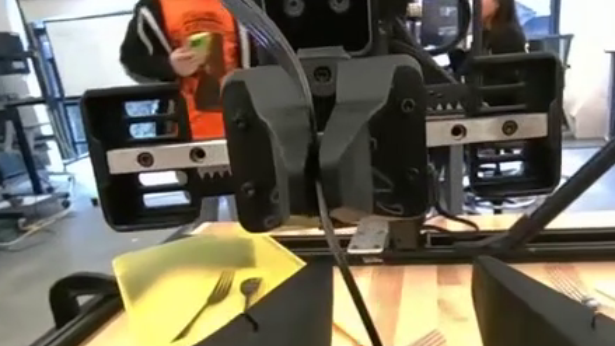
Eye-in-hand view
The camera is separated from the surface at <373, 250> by 25 in.
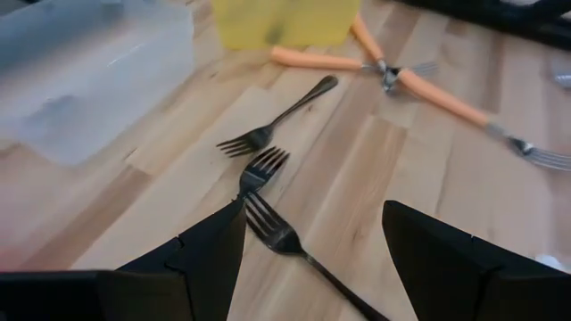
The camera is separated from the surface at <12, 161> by 9 in.
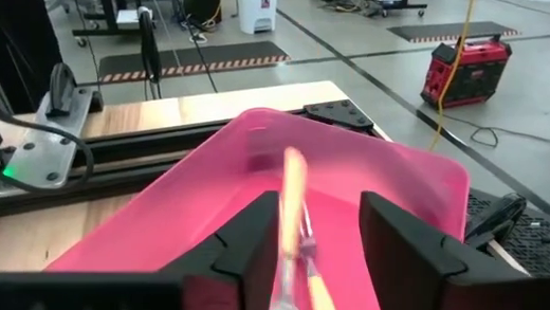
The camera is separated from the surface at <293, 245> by 10 in.
